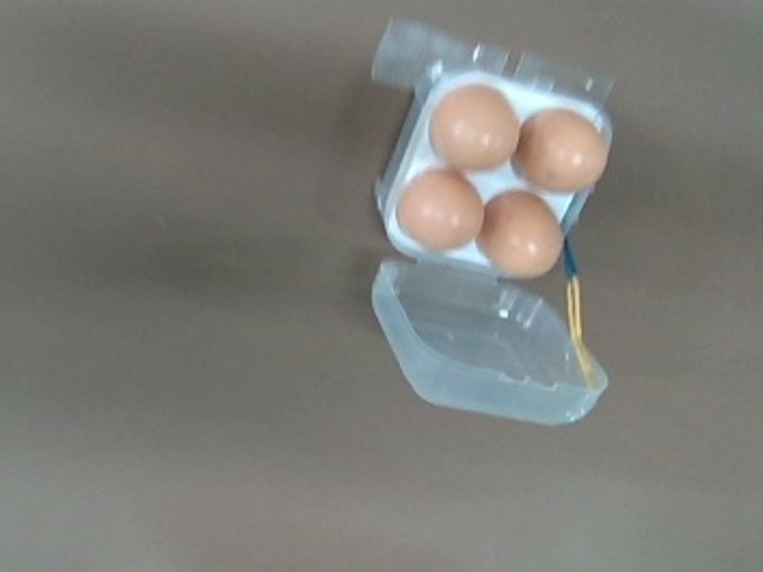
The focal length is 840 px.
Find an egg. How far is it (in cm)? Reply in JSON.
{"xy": [524, 240], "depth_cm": 43.3}
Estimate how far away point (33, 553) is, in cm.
57.1
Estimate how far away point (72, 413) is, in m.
0.51
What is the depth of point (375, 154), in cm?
45.3
